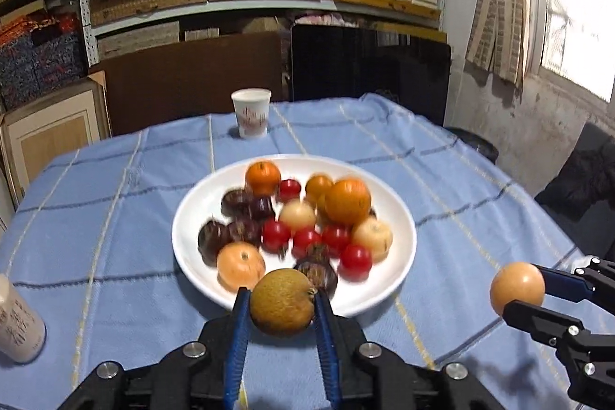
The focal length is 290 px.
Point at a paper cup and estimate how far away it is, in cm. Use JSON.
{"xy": [252, 112], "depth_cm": 47.8}
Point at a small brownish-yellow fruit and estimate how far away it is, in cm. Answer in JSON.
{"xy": [283, 309], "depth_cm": 10.6}
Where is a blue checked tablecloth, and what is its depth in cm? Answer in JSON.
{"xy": [98, 207], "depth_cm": 36.7}
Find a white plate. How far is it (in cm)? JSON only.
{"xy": [195, 203], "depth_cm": 31.9}
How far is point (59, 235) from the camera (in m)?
0.32
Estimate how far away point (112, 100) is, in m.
1.03
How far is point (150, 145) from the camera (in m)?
0.52
